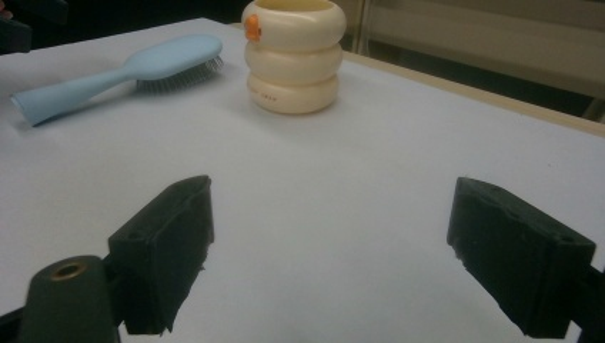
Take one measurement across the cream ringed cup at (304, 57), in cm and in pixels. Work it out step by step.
Real size ≈ 9.8 cm
Opposite edges: (244, 57), (341, 57)
Size in the image = 341 - 244 = 97 px
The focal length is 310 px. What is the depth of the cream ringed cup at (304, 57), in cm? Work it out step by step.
Distance = focal length · real size / size in the image = 310 · 9.8 / 97 = 31.3 cm
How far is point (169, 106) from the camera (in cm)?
33.8
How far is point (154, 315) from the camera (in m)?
0.065
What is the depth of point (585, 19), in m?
1.184
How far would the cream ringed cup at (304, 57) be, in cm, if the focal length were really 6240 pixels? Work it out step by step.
Distance = focal length · real size / size in the image = 6240 · 9.8 / 97 = 630.4 cm
